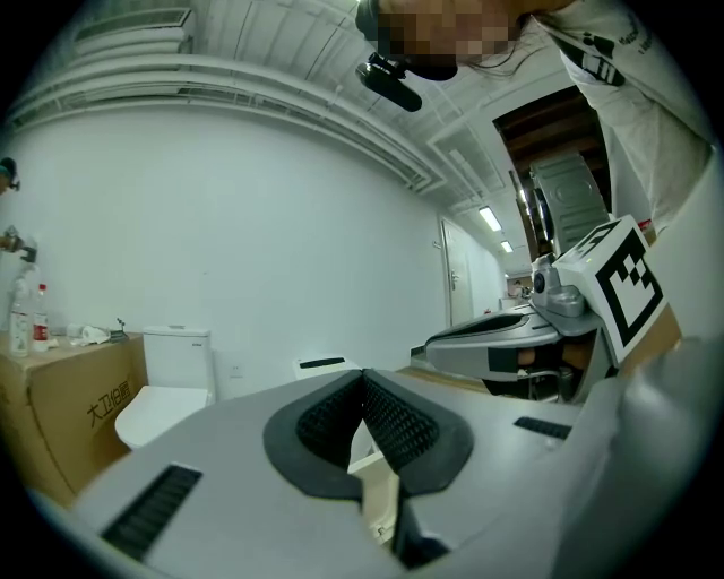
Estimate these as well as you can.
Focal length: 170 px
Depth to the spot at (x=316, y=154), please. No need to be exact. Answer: around 1.4 m
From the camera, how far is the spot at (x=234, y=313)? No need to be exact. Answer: around 1.0 m
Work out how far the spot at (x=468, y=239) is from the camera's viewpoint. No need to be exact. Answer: around 2.9 m
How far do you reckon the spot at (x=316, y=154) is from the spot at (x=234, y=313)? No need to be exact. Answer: around 1.6 m
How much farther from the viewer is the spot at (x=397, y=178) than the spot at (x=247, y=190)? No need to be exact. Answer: around 1.0 m
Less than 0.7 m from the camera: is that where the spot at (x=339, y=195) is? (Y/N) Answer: N
